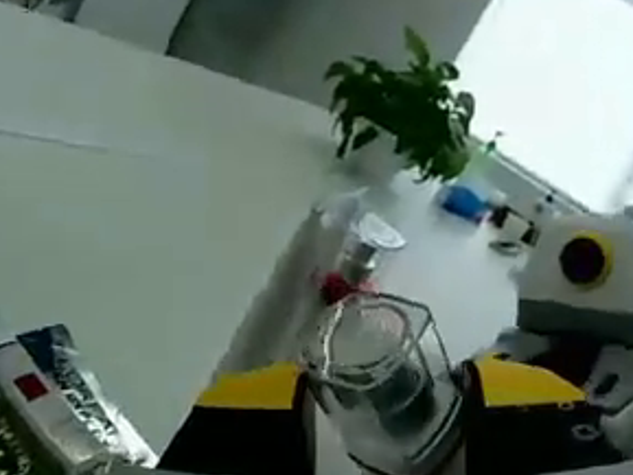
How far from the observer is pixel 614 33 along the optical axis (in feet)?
6.387

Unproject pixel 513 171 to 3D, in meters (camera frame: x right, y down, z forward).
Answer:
(1.057, -0.334, 2.319)

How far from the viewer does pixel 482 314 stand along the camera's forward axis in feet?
2.305

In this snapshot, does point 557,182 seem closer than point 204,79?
No

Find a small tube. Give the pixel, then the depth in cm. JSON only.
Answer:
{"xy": [47, 401], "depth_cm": 20.1}

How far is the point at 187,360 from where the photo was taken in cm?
33.6

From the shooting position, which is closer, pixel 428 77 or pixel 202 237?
pixel 202 237

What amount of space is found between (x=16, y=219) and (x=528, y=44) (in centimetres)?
261.3

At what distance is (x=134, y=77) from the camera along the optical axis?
845 millimetres

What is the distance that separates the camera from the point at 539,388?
3.31 inches

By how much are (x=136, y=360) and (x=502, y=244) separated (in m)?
1.070

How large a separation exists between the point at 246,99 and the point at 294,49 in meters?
2.143

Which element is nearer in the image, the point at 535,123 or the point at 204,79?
the point at 204,79

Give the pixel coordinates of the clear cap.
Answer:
[380, 368]

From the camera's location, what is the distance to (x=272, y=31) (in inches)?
126.47

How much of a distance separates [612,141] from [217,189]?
220.5 centimetres

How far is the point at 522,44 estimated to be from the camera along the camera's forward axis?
2.266 metres

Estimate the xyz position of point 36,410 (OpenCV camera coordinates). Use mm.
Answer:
(-143, 93, 192)

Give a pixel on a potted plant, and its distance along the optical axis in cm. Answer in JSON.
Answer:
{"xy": [410, 108], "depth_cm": 99.6}

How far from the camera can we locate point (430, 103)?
99.5cm
